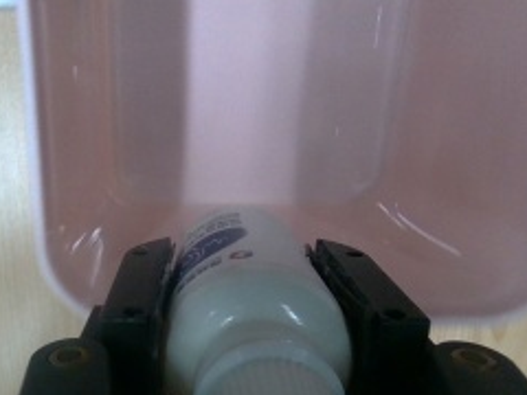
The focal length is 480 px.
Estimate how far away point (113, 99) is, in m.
0.23
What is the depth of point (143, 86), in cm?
23.3
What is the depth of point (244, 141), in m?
0.24
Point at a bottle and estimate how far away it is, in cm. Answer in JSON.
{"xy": [258, 341], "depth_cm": 6.9}
